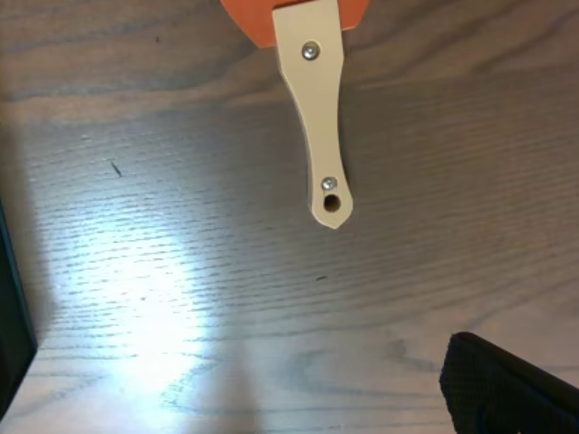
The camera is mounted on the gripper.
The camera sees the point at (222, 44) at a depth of 25 cm.
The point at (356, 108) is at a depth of 27 cm.
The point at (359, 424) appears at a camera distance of 37 cm.
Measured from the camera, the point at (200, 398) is 34 cm away.
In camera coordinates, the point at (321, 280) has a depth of 31 cm.
